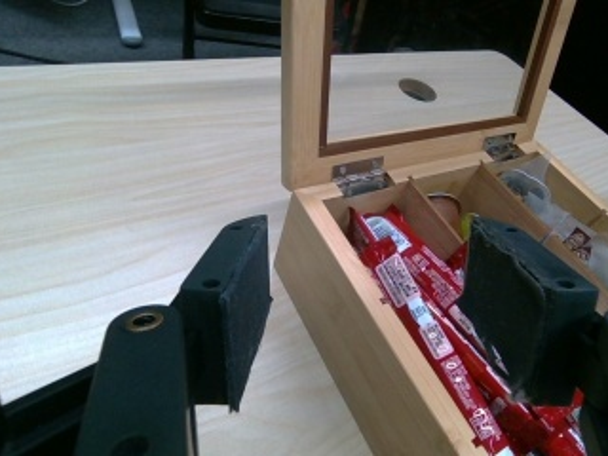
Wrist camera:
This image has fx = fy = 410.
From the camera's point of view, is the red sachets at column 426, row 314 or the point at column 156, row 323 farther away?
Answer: Farther: the red sachets at column 426, row 314
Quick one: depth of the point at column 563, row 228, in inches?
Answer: Roughly 10.6 inches.
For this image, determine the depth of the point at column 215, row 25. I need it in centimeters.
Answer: Looks like 103.5 centimeters.
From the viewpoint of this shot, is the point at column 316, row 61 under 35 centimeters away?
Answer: yes
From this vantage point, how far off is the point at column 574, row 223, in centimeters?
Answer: It's roughly 27.0 centimeters from the lens.
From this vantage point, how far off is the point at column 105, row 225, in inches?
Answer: Roughly 11.1 inches from the viewpoint.
